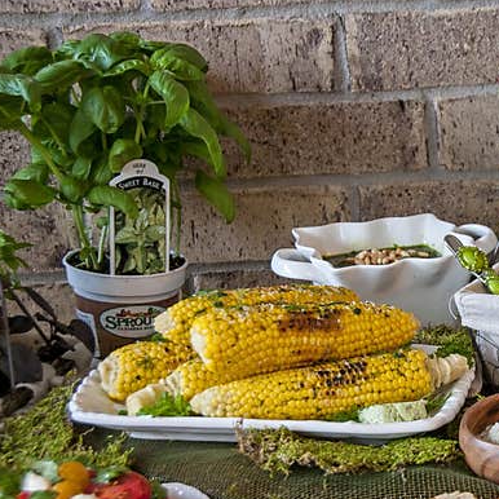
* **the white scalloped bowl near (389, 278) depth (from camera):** 1.80 m
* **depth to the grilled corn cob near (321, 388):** 1.60 m
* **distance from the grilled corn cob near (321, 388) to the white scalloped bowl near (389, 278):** 0.23 m
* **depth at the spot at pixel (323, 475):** 1.52 m
